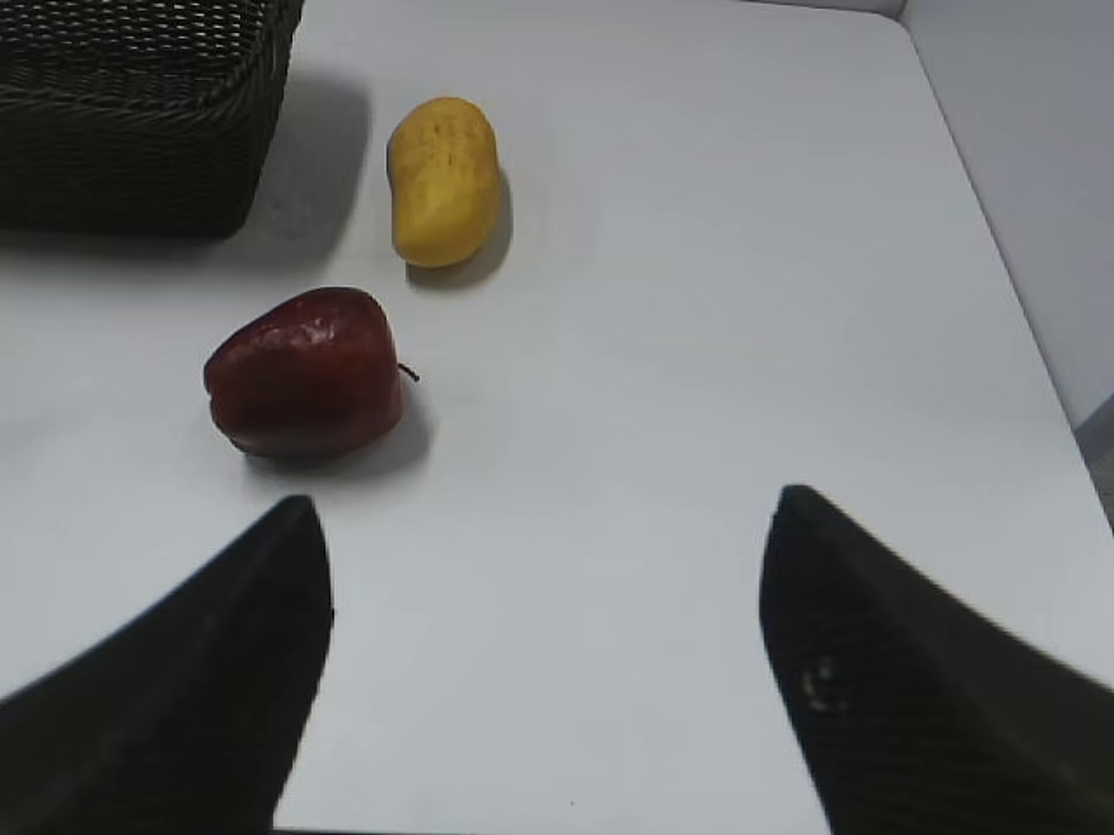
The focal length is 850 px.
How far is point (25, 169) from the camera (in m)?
0.41
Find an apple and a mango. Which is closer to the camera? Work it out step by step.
Apple: pixel (308, 373), depth: about 34.8 cm
Mango: pixel (442, 180), depth: about 44.5 cm
Compare the depths: 34.8 < 44.5
Closer to the camera: apple
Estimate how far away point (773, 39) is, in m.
0.65
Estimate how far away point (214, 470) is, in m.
0.39
